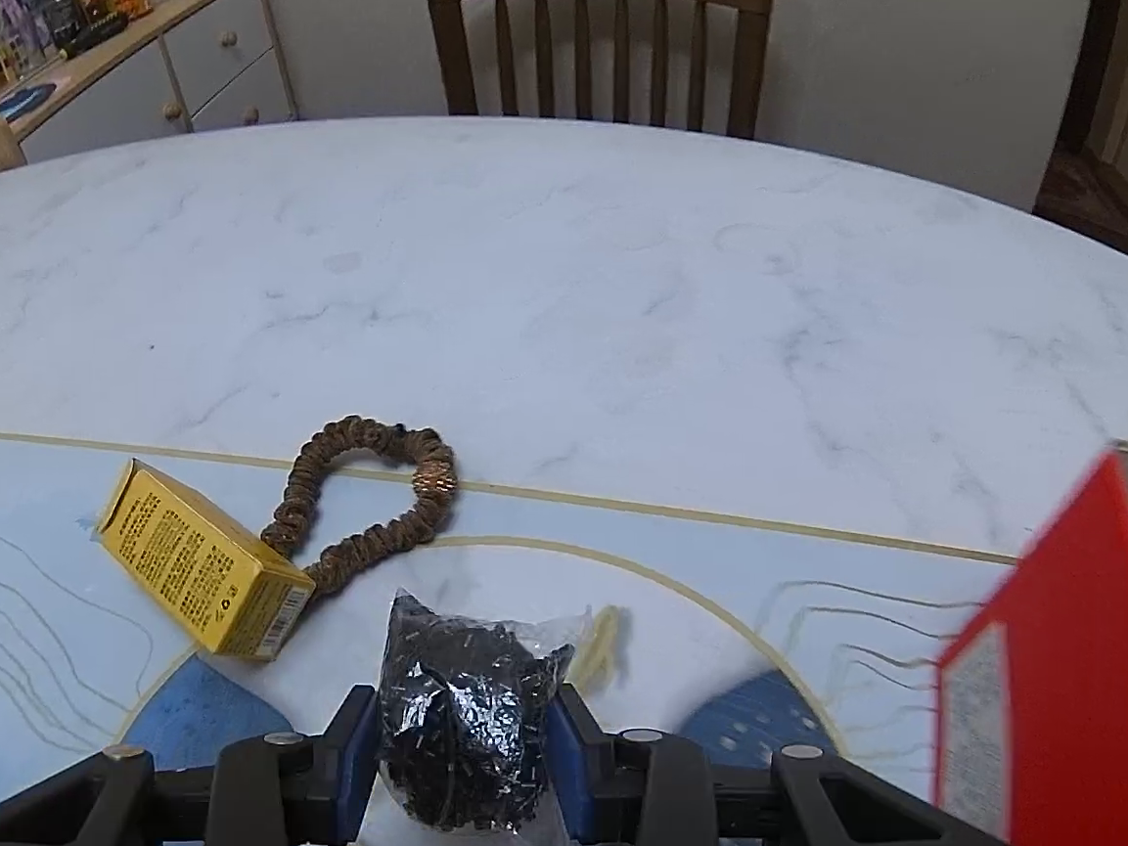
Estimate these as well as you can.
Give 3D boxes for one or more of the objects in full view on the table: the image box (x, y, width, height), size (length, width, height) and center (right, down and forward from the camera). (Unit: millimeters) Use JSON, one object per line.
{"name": "yellow box", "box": [99, 459, 215, 201], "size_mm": [76, 36, 39], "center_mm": [-117, 46, 212]}

